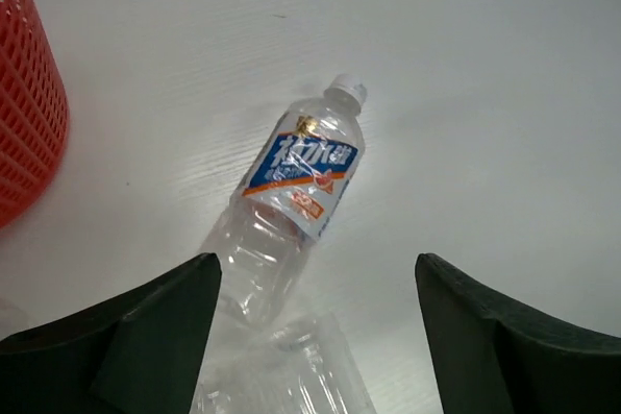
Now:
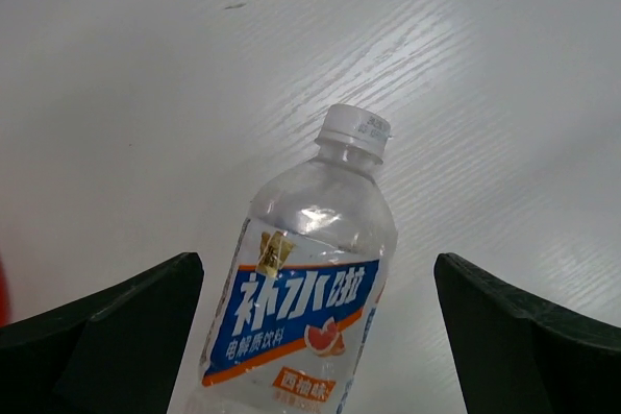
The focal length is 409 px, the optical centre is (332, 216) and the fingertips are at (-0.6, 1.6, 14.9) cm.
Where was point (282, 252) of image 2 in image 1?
[310, 127]
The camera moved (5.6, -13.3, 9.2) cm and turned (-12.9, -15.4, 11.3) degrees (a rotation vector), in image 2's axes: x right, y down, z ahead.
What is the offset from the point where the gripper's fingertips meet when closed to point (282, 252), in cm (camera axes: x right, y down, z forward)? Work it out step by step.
In image 1: (310, 127)
Lens distortion: small
Without the rotation = (310, 127) rotated by (12.9, 15.4, -11.3) degrees = (395, 17)
Parallax in y = 17 − 252 = -235 px
Pixels from centre = 17 − 216 = -199 px
Depth = (focal length × move down − pixels from centre × move ahead) ÷ parallax = (409 × (-13.3) − (-199) × 9.2) ÷ (-235) = (-5439.7 − (-1830.8)) ÷ (-235) = -3608.9 ÷ (-235) = 15.4 cm
Right of the camera = (x − centre x) × depth ÷ focal length = (282 − 332) × 15.4 ÷ 409 = -1.9 cm
Down from the camera = (y − centre y) × depth ÷ focal length = (252 − 216) × 15.4 ÷ 409 = 1.4 cm
From the fingertips = (right, down, depth) − fingertips = (-1.9, 1.4, 15.4) − (-0.6, 1.6, 14.9) = (-1.3, -0.2, 0.5) cm
Between the fingers? yes
